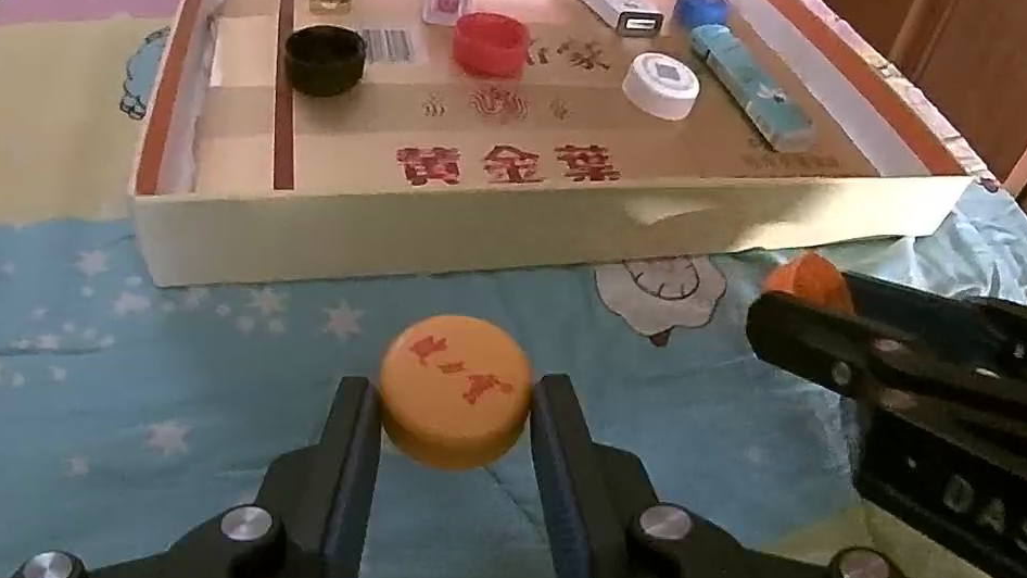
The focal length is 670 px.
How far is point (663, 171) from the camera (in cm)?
23.2
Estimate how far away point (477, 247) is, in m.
0.180
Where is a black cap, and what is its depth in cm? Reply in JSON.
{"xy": [325, 59], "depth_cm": 23.5}
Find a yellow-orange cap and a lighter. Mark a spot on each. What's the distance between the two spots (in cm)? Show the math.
Yellow-orange cap: at (455, 390), depth ~ 11.9 cm
Lighter: at (749, 87), depth ~ 26.8 cm
Offset across the image ~ 15.6 cm
Depth offset = 26.8 - 11.9 = 14.9 cm
Total distance = sqrt(offset across the image**2 + depth offset**2) = sqrt(15.6**2 + 14.9**2) = 21.6 cm
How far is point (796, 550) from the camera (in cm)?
13.6
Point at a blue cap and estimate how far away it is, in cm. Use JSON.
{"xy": [700, 3], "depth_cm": 32.0}
